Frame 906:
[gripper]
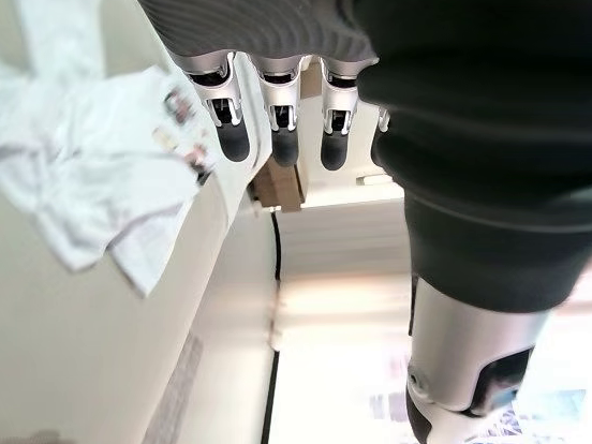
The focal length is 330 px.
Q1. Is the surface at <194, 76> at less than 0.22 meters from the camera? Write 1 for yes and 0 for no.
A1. 1

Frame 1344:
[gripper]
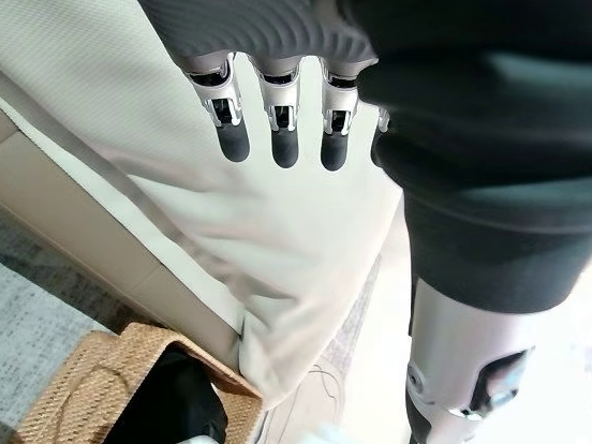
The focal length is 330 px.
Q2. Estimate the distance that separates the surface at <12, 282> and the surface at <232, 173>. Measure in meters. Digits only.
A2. 0.422

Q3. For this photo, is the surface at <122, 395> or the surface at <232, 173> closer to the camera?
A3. surface at <232, 173>

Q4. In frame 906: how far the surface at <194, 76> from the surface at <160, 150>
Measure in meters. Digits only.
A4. 0.316

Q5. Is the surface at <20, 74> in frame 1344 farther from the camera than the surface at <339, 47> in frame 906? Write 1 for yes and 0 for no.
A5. 1

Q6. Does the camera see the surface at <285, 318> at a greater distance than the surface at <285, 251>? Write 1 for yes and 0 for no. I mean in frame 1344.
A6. 1

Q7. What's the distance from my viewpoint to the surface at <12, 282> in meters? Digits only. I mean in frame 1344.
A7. 0.524

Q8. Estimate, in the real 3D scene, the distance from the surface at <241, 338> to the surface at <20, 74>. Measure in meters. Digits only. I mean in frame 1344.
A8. 0.460

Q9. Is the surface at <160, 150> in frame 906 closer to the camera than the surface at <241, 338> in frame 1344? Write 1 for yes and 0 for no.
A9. 1

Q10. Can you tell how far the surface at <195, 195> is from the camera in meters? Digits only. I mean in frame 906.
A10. 0.529

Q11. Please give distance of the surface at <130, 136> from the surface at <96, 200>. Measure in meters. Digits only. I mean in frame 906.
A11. 0.083

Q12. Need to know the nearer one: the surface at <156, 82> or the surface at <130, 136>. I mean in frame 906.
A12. surface at <130, 136>

